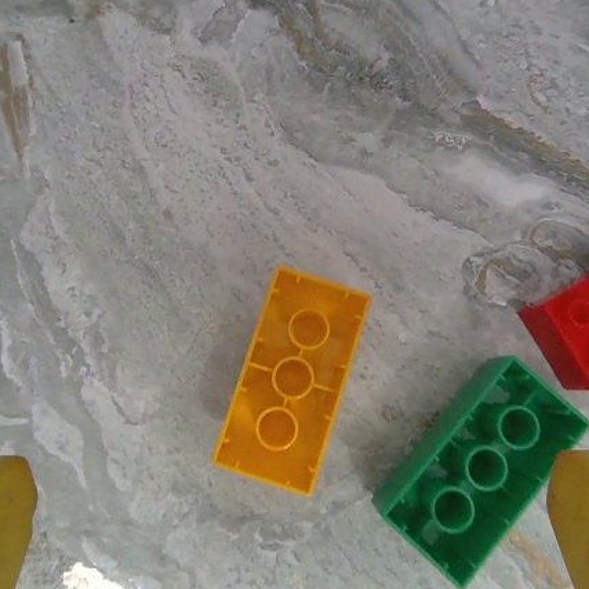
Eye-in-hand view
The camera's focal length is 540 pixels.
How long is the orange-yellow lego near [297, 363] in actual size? 6.4 cm.
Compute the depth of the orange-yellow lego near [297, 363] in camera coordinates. 17.1 cm.
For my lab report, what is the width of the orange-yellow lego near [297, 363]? 3.1 cm.
